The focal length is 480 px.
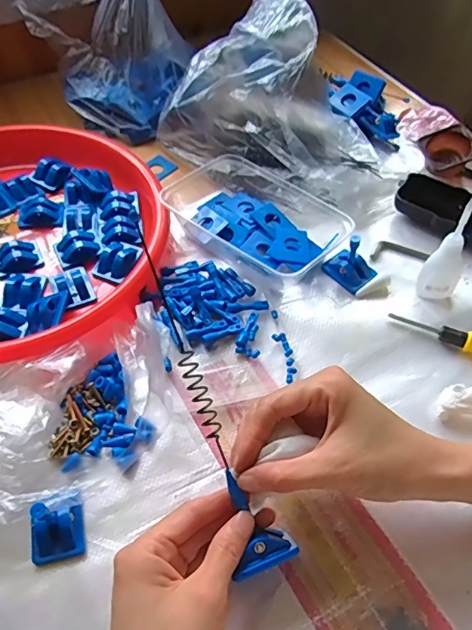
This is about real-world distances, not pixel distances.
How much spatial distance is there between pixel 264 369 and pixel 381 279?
0.484 ft

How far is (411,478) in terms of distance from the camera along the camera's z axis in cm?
27.2

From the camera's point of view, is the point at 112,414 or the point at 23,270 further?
the point at 23,270

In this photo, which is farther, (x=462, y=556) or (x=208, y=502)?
(x=462, y=556)

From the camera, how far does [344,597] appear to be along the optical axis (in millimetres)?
295

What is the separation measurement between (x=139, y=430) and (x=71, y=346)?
0.290ft

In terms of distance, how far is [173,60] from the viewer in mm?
581

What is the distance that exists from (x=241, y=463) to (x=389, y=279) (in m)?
0.25

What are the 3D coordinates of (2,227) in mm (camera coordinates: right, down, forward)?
(-238, -88, 496)

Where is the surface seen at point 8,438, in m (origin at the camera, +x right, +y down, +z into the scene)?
(-0.156, 0.085, 0.322)

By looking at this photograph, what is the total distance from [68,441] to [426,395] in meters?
0.28

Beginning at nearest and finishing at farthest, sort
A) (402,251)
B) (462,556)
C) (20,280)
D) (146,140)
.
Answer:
(462,556), (20,280), (402,251), (146,140)

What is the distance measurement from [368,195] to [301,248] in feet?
0.38

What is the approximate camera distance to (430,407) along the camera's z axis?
1.256 feet

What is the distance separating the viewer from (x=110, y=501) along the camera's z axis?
0.33 metres

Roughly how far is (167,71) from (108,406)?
1.315 ft

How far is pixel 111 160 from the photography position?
0.53m

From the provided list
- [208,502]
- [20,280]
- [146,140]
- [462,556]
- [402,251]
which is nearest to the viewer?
[208,502]

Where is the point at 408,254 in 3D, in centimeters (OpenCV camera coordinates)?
(17.5, -6.0, 49.3)

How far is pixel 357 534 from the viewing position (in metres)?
0.32

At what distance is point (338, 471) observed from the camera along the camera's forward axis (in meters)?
0.27

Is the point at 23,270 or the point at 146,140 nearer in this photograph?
the point at 23,270

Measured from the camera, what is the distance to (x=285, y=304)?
0.45 meters
